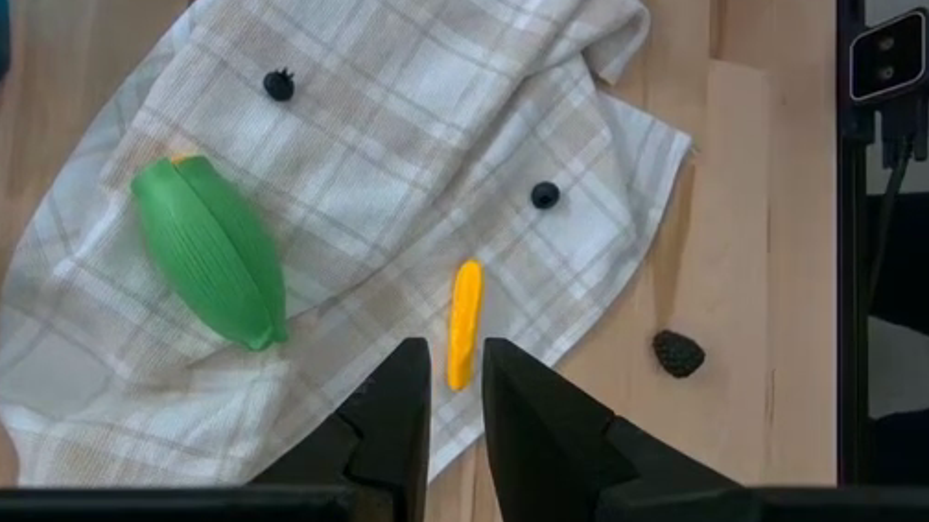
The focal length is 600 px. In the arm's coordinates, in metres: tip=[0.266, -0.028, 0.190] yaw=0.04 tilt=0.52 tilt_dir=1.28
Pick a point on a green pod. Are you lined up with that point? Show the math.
Green pod: pixel (209, 240)
Spot straight below the gripper: (360, 358)
Offset right in the image ≈ -0.067 m
Offset up in the image ≈ 0.049 m
Image right, in the arm's axes = (cos(yaw), sin(yaw)) = (cos(0.04), sin(0.04)) = (0.999, 0.040)
Image up, in the arm's axes = (-sin(yaw), cos(yaw)) = (-0.040, 0.999)
Move = offset right * image right + offset up * image up = -0.067 * (0.999, 0.040) + 0.049 * (-0.040, 0.999) = (-0.069, 0.046) m
Target = tip + move = (0.266, -0.028) + (-0.069, 0.046) = (0.197, 0.018) m
Distance to move = sqrt((-0.069)^2 + 0.046^2) = 0.083 m
Lined up (within 0.02 m)? 0.083 >= 0.02, so no
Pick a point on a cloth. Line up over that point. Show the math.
Cloth: pixel (441, 30)
Spot straight below the gripper: (360, 358)
Offset right in the image ≈ 0.041 m
Offset up in the image ≈ 0.174 m
Image right, in the arm's axes = (cos(yaw), sin(yaw)) = (cos(0.04), sin(0.04)) = (0.999, 0.040)
Image up, in the arm's axes = (-sin(yaw), cos(yaw)) = (-0.040, 0.999)
Move = offset right * image right + offset up * image up = 0.041 * (0.999, 0.040) + 0.174 * (-0.040, 0.999) = (0.034, 0.175) m
Target = tip + move = (0.266, -0.028) + (0.034, 0.175) = (0.300, 0.147) m
Distance to move = sqrt(0.034^2 + 0.175^2) = 0.178 m
Lined up already (within 0.02 m)? 0.178 >= 0.02, so no
